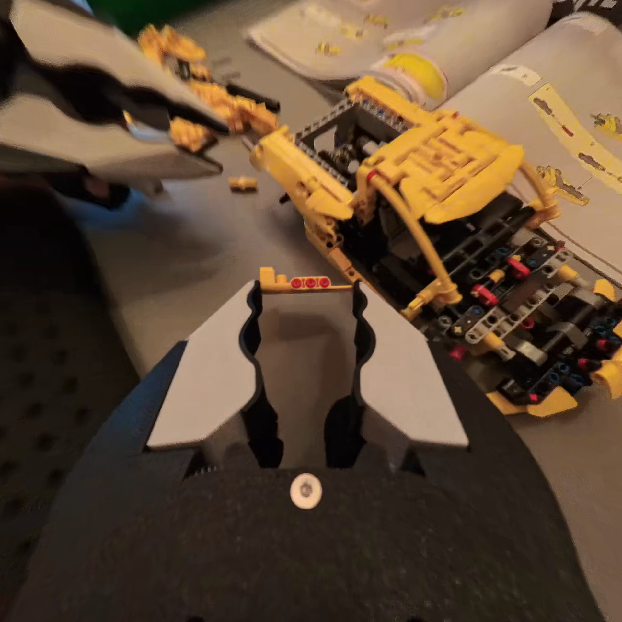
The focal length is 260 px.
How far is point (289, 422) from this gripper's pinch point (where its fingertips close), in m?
0.086

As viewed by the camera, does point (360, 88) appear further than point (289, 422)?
Yes

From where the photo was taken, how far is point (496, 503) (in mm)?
51

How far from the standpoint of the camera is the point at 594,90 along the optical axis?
21.3 cm

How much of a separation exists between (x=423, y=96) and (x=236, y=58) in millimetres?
232

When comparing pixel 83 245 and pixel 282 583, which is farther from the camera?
pixel 83 245

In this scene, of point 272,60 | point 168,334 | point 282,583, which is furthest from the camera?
point 272,60

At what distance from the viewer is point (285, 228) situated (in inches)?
8.41

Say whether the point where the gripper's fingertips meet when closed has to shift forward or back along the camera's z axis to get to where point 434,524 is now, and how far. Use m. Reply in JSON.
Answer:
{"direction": "back", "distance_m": 0.107}

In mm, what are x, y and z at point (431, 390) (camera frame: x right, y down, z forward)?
(34, 23, 74)

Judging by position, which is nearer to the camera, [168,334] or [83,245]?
[168,334]

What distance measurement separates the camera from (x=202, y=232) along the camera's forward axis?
0.219 meters

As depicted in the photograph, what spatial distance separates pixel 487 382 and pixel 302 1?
479mm

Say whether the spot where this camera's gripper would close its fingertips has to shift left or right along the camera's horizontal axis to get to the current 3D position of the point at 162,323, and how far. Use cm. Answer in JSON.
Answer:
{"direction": "left", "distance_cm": 10.9}

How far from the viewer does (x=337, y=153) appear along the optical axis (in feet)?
0.670

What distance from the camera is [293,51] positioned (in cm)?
29.2

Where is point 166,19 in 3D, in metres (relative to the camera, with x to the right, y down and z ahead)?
(-0.190, -0.381, 0.341)

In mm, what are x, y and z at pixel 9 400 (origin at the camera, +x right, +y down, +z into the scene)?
(-183, 54, 159)

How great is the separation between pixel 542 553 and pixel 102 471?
0.086 m

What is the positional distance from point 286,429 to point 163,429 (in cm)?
10.7

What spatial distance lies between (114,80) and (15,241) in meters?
0.162

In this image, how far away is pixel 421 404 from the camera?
7.0cm

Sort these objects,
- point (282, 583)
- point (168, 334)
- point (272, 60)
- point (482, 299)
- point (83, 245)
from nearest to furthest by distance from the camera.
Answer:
point (282, 583), point (482, 299), point (168, 334), point (83, 245), point (272, 60)

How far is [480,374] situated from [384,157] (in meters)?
0.141

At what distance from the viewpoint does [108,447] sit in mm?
60

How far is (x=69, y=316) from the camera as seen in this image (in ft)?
0.586

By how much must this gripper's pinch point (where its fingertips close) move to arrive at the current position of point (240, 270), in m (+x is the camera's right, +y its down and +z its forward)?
(-0.054, -0.017, 0.051)
